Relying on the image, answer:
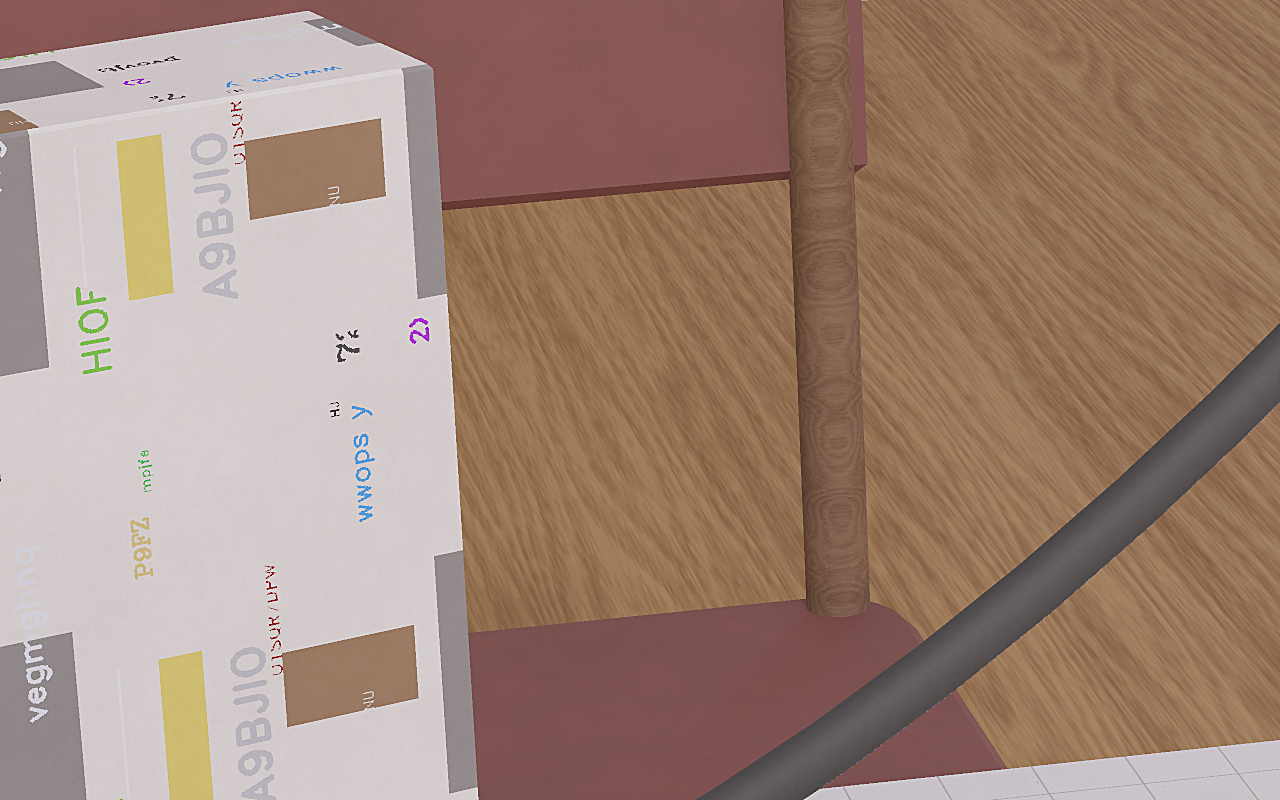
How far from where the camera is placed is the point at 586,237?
4.560m

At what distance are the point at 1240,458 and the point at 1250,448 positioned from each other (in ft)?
0.083

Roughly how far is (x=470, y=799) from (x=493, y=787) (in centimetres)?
110.7

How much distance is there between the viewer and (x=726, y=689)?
2.145 m

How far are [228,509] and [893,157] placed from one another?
388.8 centimetres

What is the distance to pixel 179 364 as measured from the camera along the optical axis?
898 millimetres

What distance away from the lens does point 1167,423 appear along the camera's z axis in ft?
12.996

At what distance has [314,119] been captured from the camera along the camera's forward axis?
0.898 meters

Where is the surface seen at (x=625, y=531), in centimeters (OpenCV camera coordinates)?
(-1.1, 9.8, 377.6)

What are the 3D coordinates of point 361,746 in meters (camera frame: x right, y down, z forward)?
(-0.051, 0.064, 0.934)

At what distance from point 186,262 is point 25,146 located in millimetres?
38

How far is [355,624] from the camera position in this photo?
3.041 feet

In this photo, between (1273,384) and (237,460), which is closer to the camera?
(1273,384)

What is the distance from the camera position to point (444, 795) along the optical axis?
944 millimetres

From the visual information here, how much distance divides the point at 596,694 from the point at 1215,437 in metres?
1.333

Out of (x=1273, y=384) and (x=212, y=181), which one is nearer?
(x=1273, y=384)

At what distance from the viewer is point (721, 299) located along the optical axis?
4350mm

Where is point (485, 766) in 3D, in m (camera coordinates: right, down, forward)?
(-0.063, 0.149, 2.073)

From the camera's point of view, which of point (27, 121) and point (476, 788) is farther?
point (476, 788)

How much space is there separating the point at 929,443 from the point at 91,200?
307.7 cm

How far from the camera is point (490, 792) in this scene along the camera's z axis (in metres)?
2.046
